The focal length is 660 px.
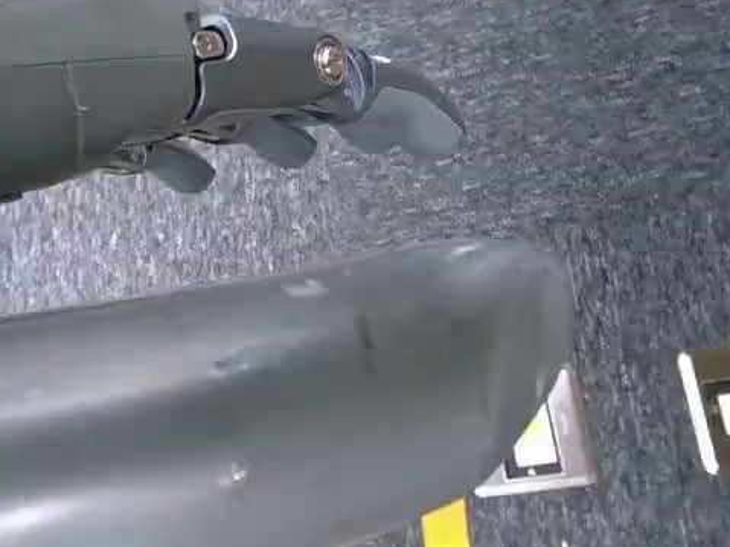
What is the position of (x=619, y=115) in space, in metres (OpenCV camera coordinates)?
(0.263, -0.166, 0.731)

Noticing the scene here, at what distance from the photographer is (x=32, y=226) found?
0.80m

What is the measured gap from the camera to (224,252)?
0.76 metres

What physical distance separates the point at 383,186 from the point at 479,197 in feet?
0.34

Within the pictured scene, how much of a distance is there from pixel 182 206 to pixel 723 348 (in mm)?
594

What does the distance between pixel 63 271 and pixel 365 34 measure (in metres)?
0.47

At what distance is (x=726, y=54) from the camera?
73.1 centimetres

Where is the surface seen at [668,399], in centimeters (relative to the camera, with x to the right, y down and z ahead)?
(28.8, 12.3, 66.3)

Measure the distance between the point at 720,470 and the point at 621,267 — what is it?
210 millimetres

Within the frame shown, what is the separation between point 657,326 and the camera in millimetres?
679

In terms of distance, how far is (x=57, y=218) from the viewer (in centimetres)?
79.9

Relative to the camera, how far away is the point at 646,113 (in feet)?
2.39

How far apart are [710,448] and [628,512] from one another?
0.316 feet

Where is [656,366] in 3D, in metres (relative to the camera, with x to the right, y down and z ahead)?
(0.280, 0.092, 0.671)

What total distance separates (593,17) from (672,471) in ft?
1.58

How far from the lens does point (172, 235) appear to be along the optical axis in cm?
77.3

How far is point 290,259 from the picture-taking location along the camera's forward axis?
2.448 feet

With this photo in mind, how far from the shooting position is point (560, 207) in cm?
71.8
